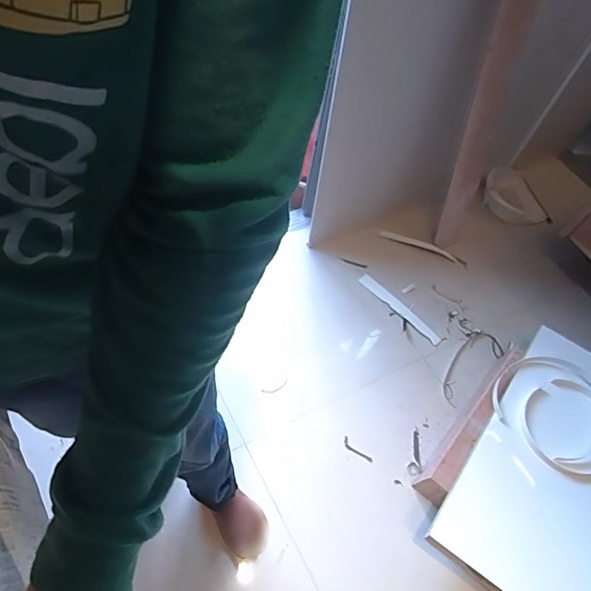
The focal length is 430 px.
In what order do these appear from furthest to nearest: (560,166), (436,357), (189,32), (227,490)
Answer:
(560,166) > (436,357) > (227,490) > (189,32)

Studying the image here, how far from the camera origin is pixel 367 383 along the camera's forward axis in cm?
129.6

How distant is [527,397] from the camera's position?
1.122m

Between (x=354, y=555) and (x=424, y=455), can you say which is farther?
(x=424, y=455)

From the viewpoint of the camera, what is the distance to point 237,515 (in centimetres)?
100.5

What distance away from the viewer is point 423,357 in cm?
134.3

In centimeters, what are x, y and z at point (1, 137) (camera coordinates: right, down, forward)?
(-14.5, -7.7, 21.1)

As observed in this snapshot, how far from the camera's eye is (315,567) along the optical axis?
96.1cm

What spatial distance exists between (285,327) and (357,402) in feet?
1.040

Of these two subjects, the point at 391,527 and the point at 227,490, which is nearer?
the point at 227,490

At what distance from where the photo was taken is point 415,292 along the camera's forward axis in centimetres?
145.3

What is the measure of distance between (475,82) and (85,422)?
128.2 centimetres

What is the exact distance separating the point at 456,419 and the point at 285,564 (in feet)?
1.896

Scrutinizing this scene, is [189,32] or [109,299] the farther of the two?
[109,299]

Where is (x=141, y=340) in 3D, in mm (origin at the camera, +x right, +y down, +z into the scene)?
(-92, 27, 249)

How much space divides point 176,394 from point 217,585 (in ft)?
3.004

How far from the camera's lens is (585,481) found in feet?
3.235

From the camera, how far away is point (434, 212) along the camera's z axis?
5.015 ft

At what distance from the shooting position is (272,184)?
0.797ft

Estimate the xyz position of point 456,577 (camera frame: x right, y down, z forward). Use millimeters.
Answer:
(372, 656, 975)

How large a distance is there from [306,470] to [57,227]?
0.969 metres

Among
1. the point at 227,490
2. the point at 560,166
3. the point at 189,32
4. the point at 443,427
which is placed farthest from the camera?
the point at 560,166

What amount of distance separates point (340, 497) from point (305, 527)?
116 millimetres
